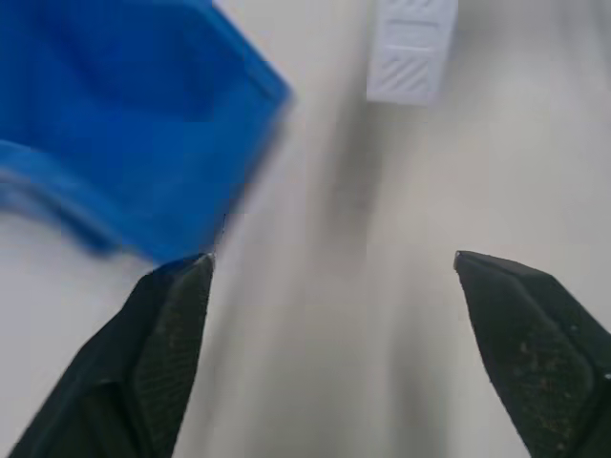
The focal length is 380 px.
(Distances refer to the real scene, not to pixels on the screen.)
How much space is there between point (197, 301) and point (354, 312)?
7.5 cm

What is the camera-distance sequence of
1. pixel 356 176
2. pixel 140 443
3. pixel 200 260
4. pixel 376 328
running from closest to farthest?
pixel 140 443 → pixel 200 260 → pixel 376 328 → pixel 356 176

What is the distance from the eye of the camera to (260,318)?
146mm

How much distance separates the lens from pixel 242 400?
12.9cm

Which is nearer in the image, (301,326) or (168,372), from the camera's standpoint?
(168,372)

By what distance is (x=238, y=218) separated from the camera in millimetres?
171

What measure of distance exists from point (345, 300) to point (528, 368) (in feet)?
0.269

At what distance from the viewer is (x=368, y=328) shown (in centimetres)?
14.1

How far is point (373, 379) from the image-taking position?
0.131 metres

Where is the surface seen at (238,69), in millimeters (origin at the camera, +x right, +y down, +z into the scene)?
(-31, -74, 171)

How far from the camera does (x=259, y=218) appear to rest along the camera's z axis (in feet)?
0.560

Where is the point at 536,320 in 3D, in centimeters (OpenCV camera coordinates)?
(4.2, 1.6, 6.8)

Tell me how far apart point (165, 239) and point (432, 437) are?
0.112m

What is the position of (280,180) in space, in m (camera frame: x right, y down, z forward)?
(-0.012, -0.024, 0.181)

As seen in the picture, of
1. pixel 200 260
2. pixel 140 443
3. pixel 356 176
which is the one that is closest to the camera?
pixel 140 443

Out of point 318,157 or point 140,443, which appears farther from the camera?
point 318,157

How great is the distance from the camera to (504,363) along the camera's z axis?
0.258 ft

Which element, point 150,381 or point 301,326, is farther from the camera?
point 301,326

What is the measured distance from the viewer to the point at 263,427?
0.123m

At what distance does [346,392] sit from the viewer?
0.426ft

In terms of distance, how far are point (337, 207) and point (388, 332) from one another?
6.0cm

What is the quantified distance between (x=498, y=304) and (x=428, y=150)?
119mm
